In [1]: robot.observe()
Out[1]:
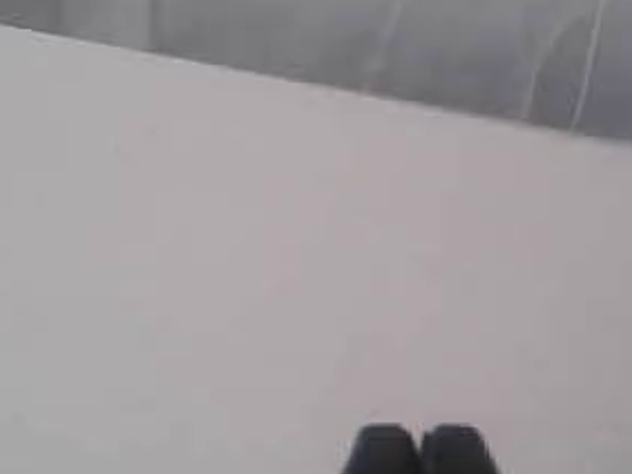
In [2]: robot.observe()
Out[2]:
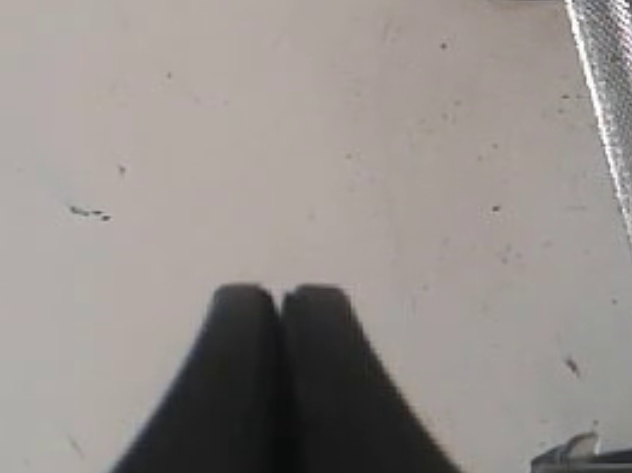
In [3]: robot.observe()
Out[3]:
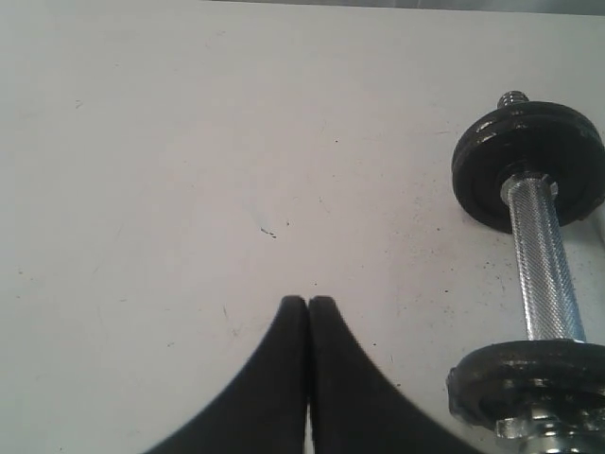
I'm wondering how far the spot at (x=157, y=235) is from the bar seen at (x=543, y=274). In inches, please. Roughly 9.3 inches
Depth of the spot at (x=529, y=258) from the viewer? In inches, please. Roughly 9.8 inches
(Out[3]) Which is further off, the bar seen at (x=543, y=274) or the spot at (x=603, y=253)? The spot at (x=603, y=253)
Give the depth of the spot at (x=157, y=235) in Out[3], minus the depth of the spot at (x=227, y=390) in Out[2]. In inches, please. 8.8 inches
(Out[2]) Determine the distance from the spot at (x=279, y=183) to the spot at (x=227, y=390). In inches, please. Roughly 10.4 inches
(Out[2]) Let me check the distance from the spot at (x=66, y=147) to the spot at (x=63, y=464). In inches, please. Roughly 3.8 inches
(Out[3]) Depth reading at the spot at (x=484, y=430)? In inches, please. Roughly 8.7 inches
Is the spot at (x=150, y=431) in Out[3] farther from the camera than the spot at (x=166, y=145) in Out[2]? No
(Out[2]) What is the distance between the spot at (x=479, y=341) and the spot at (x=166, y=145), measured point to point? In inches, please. Roughly 4.4 inches
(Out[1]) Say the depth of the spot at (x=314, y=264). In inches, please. Roughly 21.1 inches
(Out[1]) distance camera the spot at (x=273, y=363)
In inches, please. Roughly 18.1 inches
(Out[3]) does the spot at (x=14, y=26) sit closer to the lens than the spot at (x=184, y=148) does No
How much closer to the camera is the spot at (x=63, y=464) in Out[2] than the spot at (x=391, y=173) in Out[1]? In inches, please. 11.6 inches
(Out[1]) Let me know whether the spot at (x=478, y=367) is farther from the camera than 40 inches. No
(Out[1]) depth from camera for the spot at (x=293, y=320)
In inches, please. Roughly 19.3 inches
